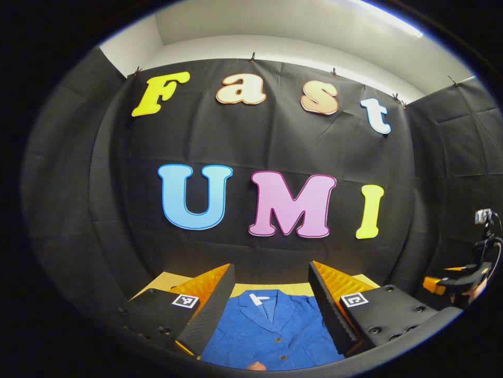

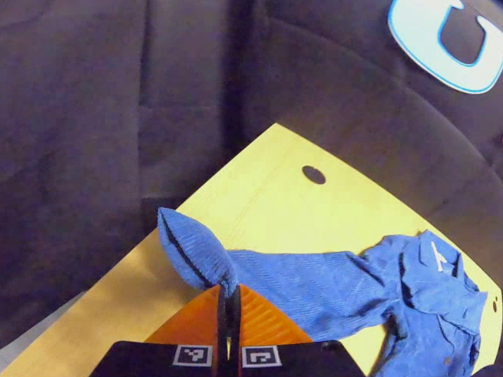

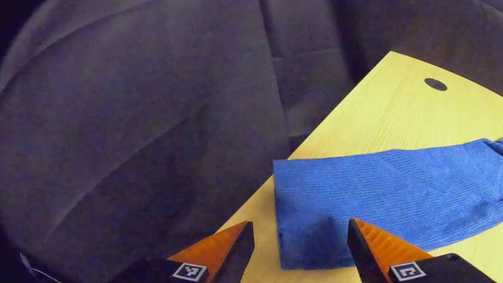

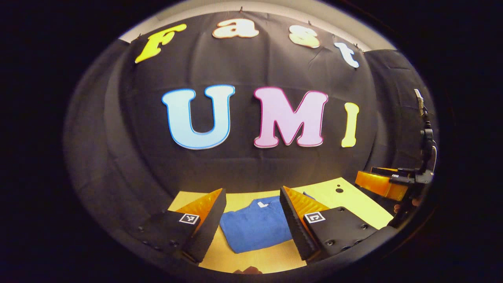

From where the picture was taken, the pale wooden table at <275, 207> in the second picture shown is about 14.2 inches away.
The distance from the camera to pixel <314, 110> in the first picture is 27.6 inches.
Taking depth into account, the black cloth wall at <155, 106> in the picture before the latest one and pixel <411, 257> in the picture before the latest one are 21.2 inches apart.
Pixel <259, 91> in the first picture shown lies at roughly 27.3 inches from the camera.
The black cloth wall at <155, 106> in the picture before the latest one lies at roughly 18.6 inches from the camera.
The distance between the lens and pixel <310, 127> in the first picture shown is 27.6 inches.
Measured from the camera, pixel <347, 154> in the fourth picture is 24.3 inches away.
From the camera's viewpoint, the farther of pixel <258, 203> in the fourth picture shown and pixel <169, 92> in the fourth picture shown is pixel <258, 203> in the fourth picture shown.
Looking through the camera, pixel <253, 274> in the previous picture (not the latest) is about 6.1 inches away.
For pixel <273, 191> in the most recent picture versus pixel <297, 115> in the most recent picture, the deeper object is pixel <273, 191> in the most recent picture.
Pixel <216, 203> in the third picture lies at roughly 31.1 inches from the camera.
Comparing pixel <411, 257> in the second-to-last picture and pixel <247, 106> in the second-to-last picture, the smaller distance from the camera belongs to pixel <411, 257> in the second-to-last picture.
